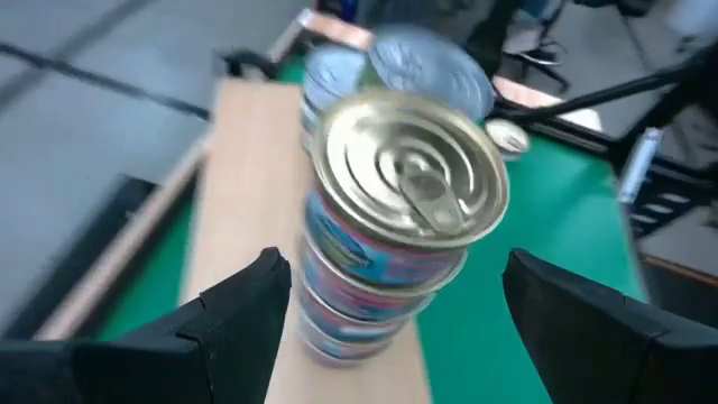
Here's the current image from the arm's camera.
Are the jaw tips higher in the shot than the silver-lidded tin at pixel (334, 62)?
No.

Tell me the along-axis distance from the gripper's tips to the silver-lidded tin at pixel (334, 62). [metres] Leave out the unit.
0.30

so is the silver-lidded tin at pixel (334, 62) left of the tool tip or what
Yes.

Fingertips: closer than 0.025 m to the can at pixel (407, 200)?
No.

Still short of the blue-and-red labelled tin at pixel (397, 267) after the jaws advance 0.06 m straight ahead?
No.

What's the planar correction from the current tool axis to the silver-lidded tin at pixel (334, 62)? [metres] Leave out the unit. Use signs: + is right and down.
(-0.04, -0.07)

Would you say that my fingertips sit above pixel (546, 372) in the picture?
Yes.

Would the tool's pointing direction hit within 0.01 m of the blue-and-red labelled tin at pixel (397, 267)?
No.

